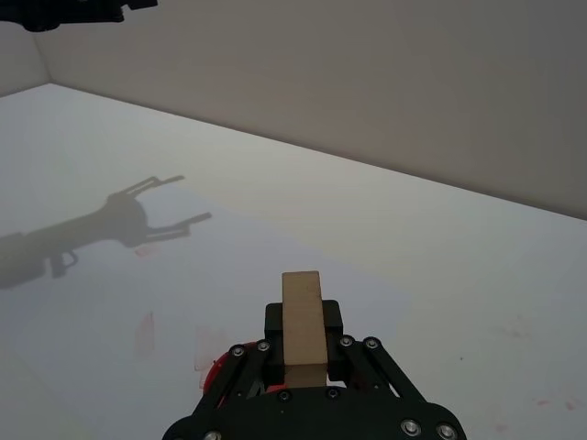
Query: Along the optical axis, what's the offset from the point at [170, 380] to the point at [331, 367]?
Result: -9.7cm
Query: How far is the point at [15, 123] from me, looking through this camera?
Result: 56.6cm
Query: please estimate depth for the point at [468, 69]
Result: 35.0cm
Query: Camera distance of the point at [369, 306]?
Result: 28.4cm
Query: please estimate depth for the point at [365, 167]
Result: 44.3cm
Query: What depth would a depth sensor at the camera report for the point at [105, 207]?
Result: 38.6cm
